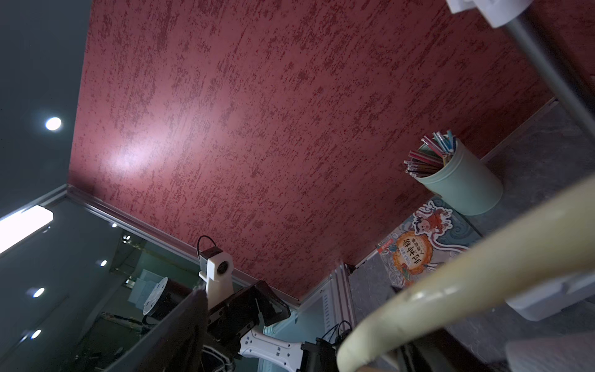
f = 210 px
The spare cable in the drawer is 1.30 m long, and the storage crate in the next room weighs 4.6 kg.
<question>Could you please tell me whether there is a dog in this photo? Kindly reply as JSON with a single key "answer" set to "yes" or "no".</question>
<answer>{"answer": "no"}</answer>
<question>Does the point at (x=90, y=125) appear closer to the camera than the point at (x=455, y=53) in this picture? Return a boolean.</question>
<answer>False</answer>
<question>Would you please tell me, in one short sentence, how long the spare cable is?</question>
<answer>The spare cable is 1.30 m long.</answer>
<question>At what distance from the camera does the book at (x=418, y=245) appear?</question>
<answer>54.5 centimetres</answer>
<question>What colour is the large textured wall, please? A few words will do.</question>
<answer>Dark red.</answer>
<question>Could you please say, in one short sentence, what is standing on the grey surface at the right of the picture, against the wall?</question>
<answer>It is a pale green cup holding a bunch of thin, colourful sticks.</answer>
